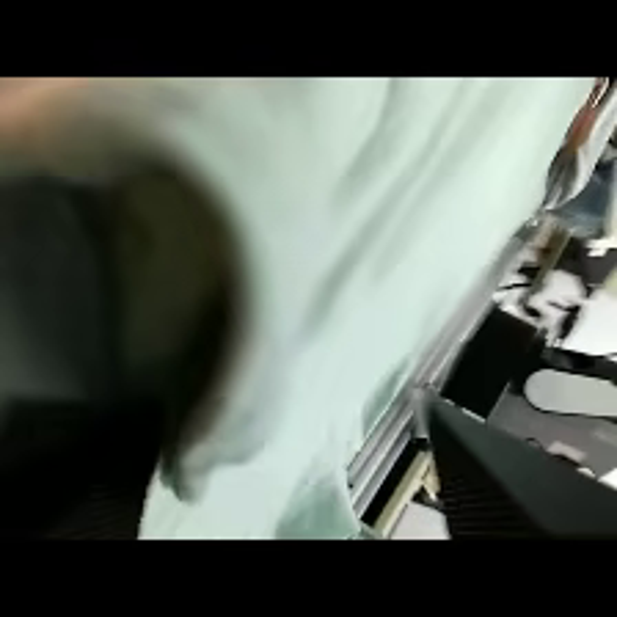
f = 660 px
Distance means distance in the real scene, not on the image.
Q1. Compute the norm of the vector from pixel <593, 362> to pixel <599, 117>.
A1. 12.4 inches

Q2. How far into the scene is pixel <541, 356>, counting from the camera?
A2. 31.5 inches

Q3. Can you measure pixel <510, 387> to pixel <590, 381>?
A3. 3.6 inches

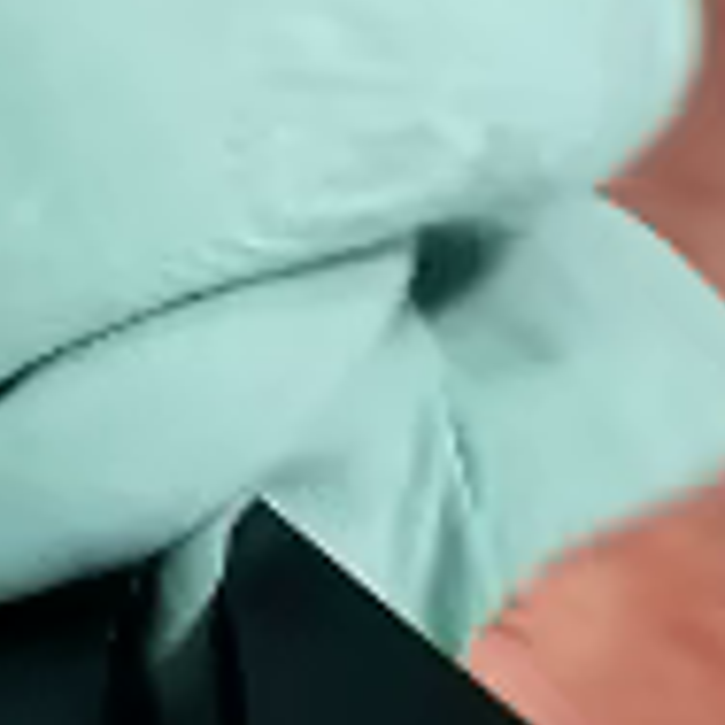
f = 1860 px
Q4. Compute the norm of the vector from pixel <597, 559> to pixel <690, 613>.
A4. 1.5 inches

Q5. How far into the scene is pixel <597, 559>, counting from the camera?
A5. 21.4 inches

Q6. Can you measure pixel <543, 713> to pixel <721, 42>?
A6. 8.5 inches

